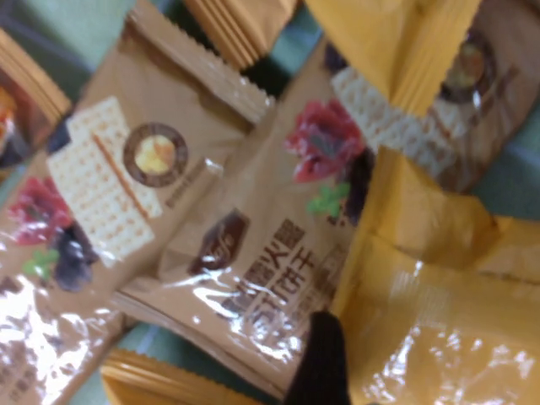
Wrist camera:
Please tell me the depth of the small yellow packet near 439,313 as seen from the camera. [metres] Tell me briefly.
The distance between the lens and the small yellow packet near 439,313 is 0.114 metres.
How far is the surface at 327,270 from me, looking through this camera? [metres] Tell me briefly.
The range from the camera to the surface at 327,270 is 0.139 metres.
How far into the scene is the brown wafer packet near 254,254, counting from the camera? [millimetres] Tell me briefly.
The brown wafer packet near 254,254 appears at a camera distance of 140 millimetres.
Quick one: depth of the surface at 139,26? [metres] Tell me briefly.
Relative to the camera, the surface at 139,26 sits at a depth of 0.155 metres.
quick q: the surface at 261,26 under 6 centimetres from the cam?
No.
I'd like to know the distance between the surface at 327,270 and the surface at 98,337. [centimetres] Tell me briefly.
Measured point to point, the surface at 327,270 and the surface at 98,337 are 7.2 centimetres apart.
